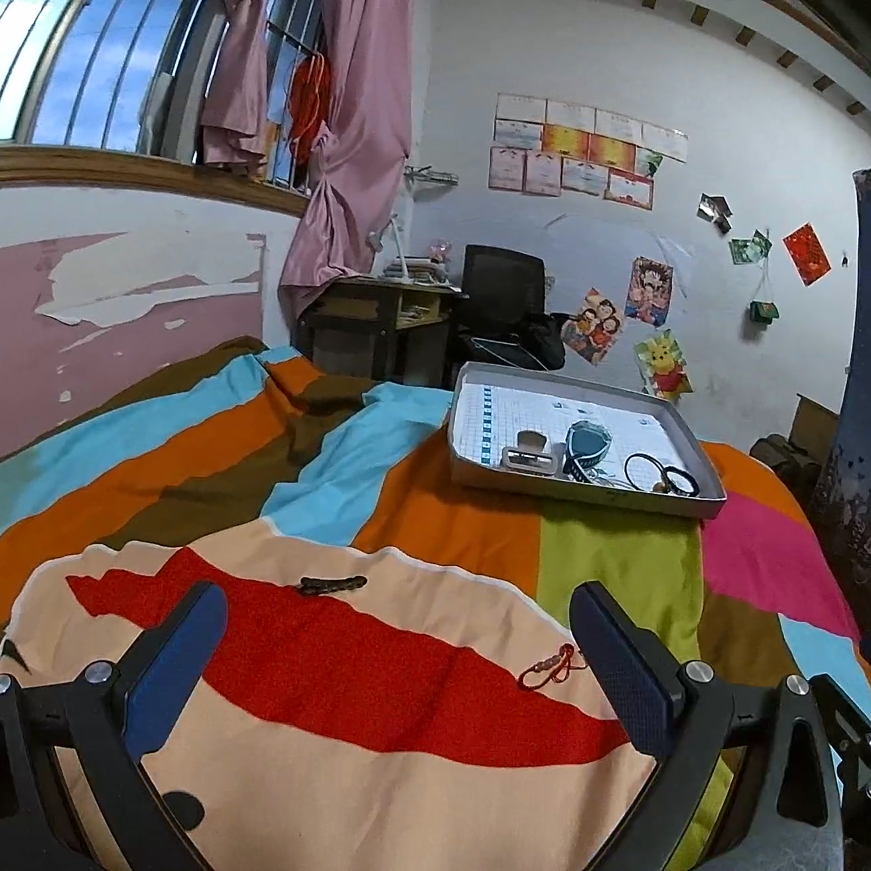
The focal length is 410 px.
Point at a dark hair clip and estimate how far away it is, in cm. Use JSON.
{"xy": [332, 584], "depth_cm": 32.7}
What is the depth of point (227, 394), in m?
0.87
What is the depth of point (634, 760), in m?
0.20
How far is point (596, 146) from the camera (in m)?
1.57
